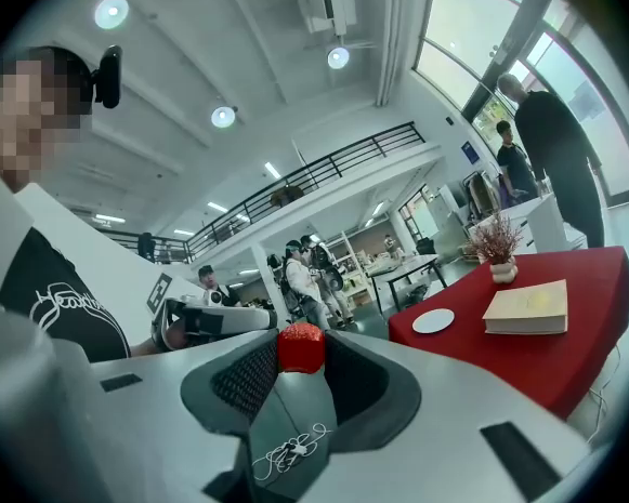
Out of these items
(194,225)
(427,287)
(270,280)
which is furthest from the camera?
(194,225)

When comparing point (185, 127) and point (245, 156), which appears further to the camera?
point (245, 156)

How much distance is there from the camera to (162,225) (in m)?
4.421

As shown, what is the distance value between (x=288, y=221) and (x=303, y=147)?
90.61 inches

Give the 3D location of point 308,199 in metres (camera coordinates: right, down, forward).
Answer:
(-0.149, -1.249, 3.814)

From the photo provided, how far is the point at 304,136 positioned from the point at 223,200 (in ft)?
10.364

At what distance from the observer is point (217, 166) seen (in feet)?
13.073

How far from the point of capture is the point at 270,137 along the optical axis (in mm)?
3957

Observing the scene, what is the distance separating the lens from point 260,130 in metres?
3.758

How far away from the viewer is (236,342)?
71 mm

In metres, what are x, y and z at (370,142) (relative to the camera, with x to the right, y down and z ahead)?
(1.579, -3.009, 3.939)

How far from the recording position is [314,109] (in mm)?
3756

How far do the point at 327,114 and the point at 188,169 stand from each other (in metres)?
4.325

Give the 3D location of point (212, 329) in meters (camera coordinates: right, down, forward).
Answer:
(-0.110, 0.085, 0.148)

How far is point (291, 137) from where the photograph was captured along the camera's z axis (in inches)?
162.53

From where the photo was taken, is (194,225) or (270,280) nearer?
(270,280)

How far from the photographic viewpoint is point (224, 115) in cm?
271.3

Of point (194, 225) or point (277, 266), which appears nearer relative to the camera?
point (277, 266)

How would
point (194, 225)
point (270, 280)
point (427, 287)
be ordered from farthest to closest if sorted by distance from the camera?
point (194, 225) → point (270, 280) → point (427, 287)

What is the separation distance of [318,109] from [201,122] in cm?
312.1

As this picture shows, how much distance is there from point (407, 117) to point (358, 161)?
2260mm

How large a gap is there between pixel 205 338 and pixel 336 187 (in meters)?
3.977

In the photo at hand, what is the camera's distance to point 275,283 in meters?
3.872
